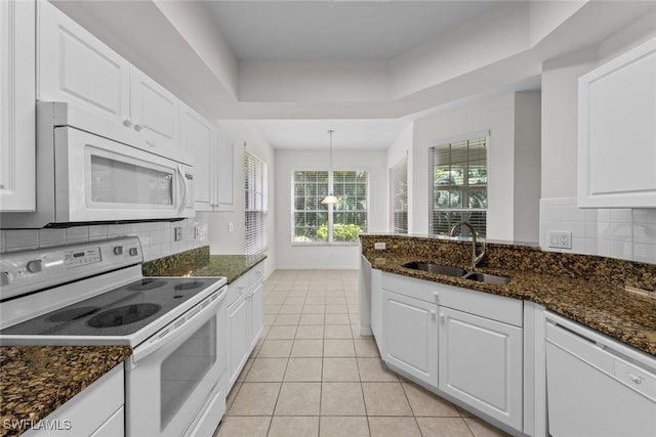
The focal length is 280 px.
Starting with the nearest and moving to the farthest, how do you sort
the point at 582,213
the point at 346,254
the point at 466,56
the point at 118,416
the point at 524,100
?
the point at 118,416
the point at 582,213
the point at 466,56
the point at 524,100
the point at 346,254

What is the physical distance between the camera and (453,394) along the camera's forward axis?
1787 millimetres

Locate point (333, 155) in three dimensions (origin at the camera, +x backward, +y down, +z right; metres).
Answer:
(-6.42, -1.46, 0.13)

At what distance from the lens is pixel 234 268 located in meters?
2.21

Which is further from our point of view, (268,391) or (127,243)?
(268,391)

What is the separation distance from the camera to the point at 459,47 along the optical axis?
2.22m

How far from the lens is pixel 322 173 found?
6520mm

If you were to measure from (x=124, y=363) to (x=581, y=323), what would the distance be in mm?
1840

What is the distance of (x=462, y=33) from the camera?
7.18ft

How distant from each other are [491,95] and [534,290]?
2834 mm

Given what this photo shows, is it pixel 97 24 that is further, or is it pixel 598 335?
pixel 97 24

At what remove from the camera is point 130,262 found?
1.69 m

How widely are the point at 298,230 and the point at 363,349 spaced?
4.15 metres

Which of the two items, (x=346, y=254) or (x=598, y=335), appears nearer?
(x=598, y=335)

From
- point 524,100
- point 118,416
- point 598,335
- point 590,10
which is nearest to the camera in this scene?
point 118,416

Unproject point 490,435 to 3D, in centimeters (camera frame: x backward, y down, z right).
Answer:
(-165, 128, 96)

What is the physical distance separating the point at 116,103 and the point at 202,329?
119cm

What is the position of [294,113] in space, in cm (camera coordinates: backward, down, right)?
(-305, -116, -36)

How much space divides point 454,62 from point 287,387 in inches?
113

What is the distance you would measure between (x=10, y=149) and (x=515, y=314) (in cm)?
226

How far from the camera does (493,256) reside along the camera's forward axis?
7.15 ft

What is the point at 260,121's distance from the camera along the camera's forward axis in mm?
4602

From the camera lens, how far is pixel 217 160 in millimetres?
2498
